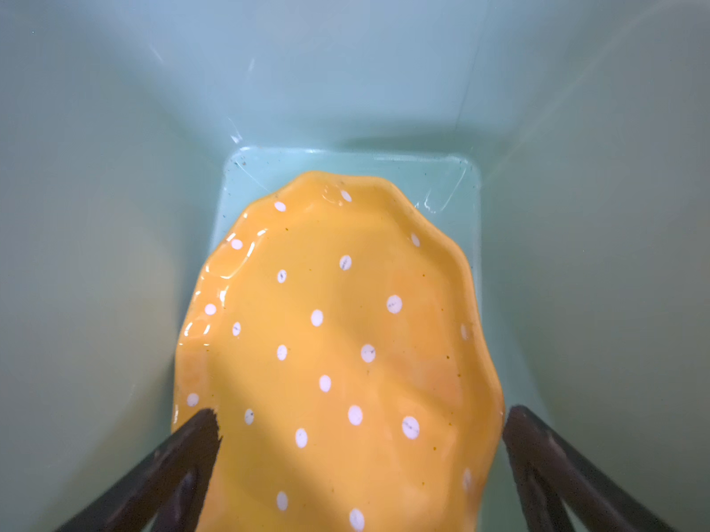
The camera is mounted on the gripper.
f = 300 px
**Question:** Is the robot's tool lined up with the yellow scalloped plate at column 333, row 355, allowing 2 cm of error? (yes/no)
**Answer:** no

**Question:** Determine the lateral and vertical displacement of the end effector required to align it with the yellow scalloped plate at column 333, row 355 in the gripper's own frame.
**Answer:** Left: 1.4 cm, down: 4.5 cm.

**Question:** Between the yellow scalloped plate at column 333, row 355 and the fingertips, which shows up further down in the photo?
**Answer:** The fingertips.

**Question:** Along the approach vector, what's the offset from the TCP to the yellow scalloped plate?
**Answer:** Approx. 7.4 cm.

